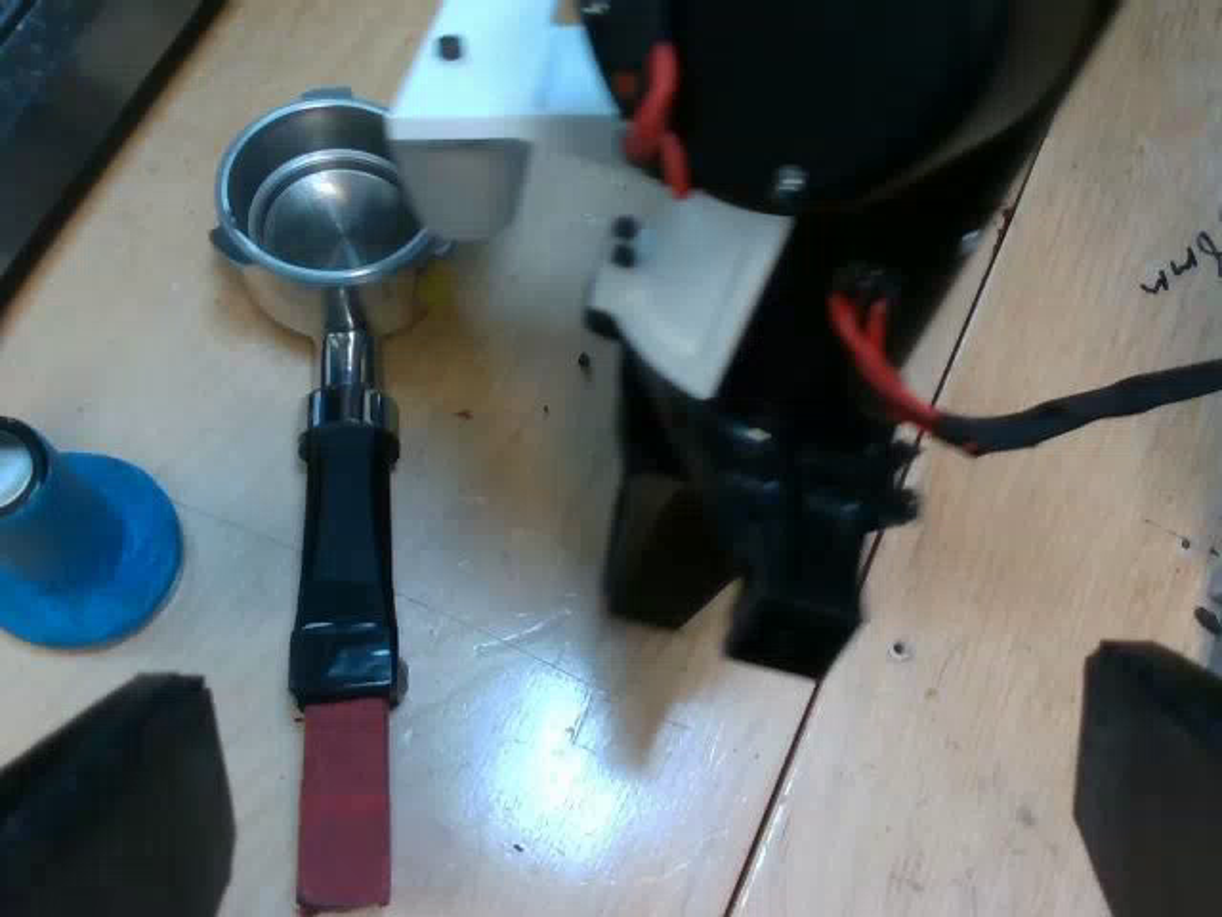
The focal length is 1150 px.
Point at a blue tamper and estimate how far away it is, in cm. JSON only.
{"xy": [77, 545], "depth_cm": 26.6}
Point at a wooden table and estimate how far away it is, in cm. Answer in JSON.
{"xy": [516, 763], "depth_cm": 30.2}
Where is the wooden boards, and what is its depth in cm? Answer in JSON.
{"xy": [896, 612], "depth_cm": 33.0}
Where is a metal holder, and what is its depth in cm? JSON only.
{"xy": [329, 211], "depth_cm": 32.5}
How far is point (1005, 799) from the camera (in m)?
0.317
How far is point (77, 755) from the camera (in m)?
0.097
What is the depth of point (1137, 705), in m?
0.108
